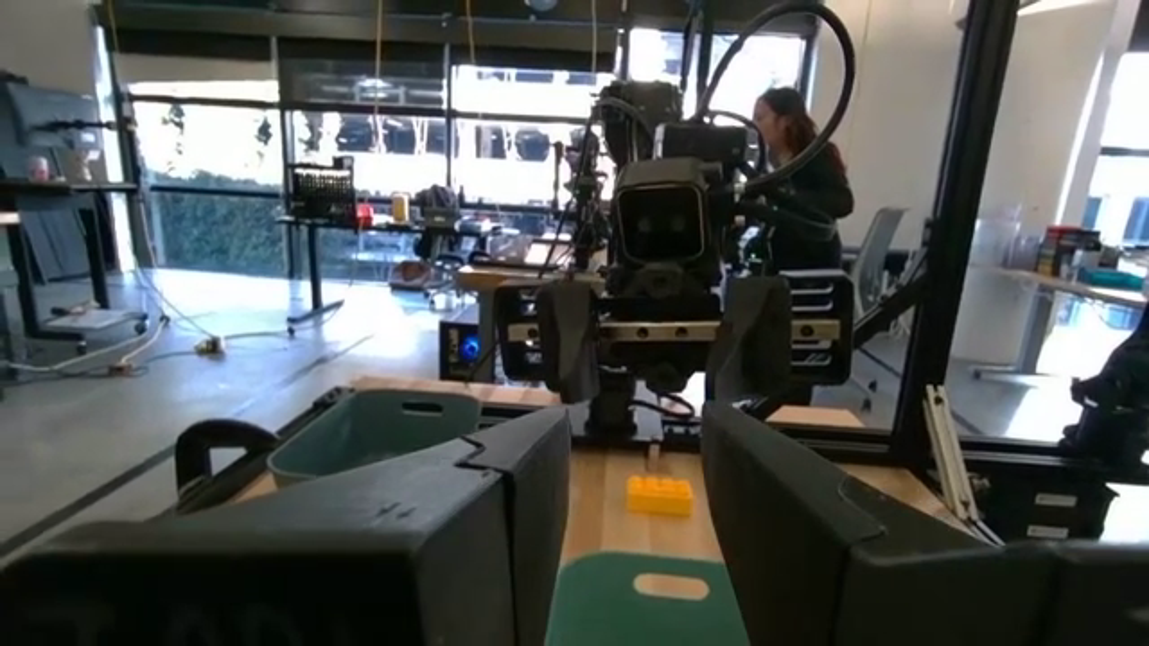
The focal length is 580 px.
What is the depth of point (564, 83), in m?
4.071
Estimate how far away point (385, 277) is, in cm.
423.8
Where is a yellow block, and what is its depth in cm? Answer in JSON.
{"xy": [656, 494], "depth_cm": 58.9}
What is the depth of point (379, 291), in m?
4.246
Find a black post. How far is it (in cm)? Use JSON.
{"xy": [959, 218], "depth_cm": 62.8}
